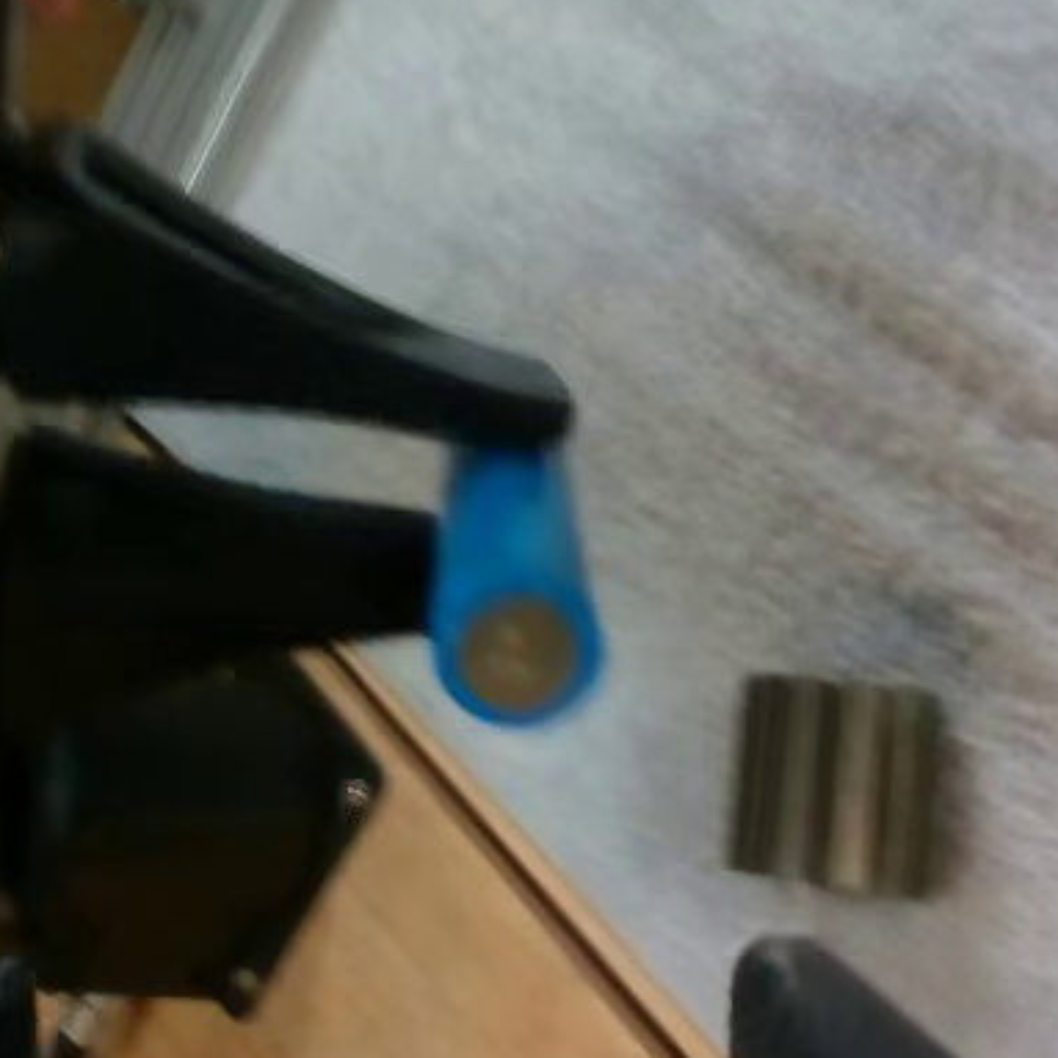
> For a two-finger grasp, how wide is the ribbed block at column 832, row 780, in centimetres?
about 4.3 cm
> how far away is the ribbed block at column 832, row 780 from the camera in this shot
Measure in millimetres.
about 330 mm
